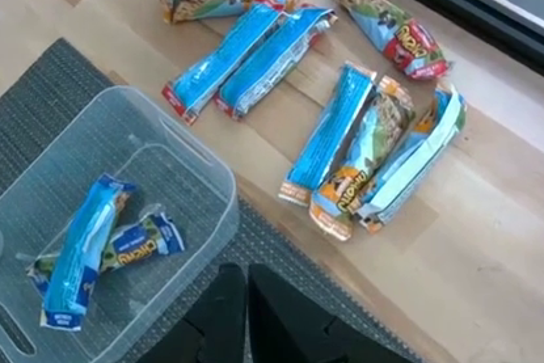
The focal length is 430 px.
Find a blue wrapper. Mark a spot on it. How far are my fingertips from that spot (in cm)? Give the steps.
Where the fingertips would meet: at (254, 287), depth ≈ 10.9 cm
Blue wrapper: at (93, 222), depth ≈ 34.1 cm
Ahead = object depth - fingertip depth = 34.1 - 10.9 = 23.2 cm
Right of the fingertips ≈ -10.5 cm
Down from the fingertips ≈ -1.2 cm
Total distance = √(ahead² + right² + down²) = √(23.2² + (-10.5)² + (-1.2)²) = 25.5 cm
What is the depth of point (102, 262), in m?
0.35
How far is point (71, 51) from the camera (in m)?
0.44
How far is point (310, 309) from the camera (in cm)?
7.9
